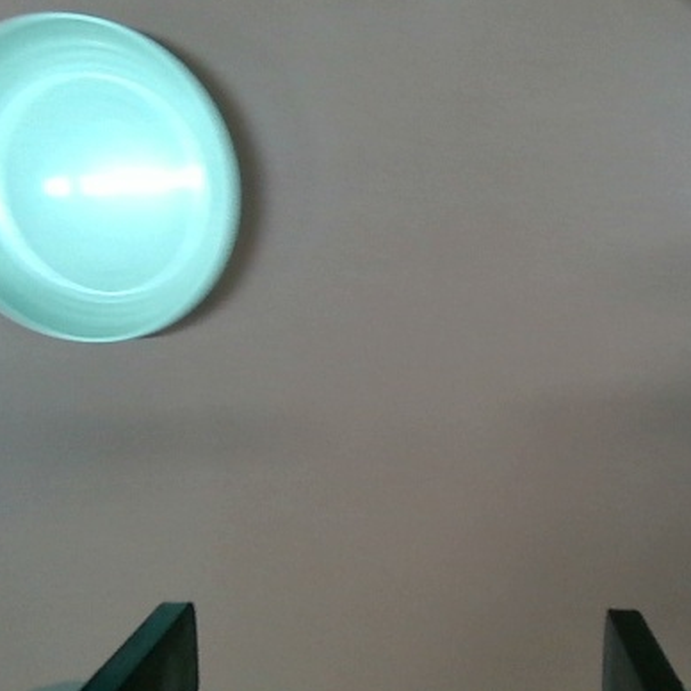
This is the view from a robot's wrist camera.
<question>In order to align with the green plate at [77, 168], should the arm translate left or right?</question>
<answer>Left</answer>
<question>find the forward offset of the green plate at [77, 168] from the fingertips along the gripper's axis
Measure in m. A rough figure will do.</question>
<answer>Approx. 0.30 m</answer>
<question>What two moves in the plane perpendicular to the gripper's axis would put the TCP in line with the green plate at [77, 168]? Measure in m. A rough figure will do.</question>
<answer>Left by 0.23 m and up by 0.18 m</answer>
